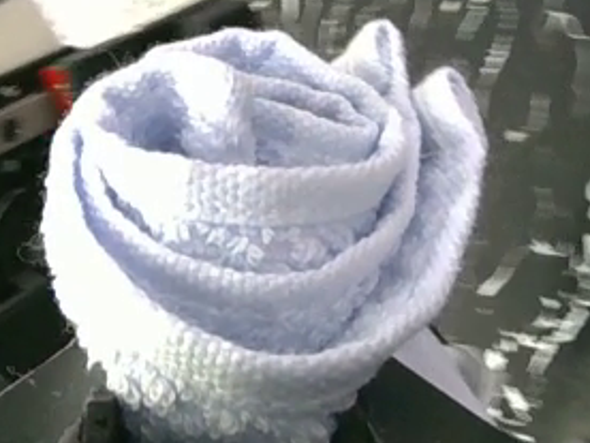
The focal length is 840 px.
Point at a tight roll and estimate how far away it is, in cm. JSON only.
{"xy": [259, 202], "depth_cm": 8.6}
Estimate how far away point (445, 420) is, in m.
0.083
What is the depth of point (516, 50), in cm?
41.8
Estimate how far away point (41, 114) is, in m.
0.213
